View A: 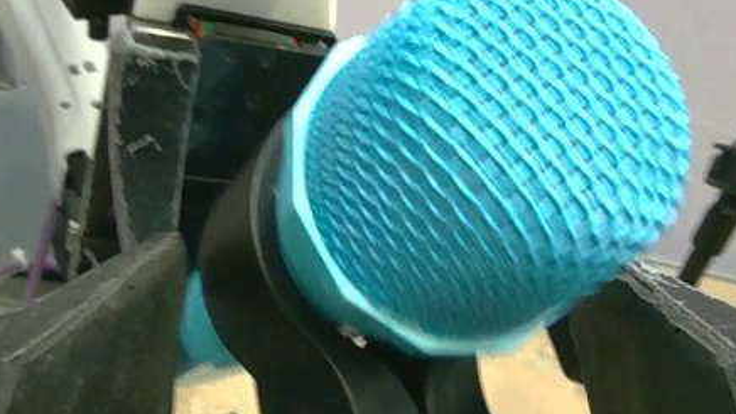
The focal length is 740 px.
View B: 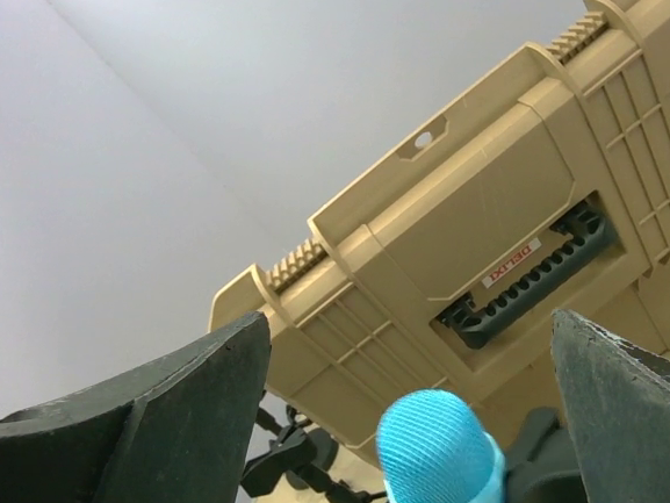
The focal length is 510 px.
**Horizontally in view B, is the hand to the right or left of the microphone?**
left

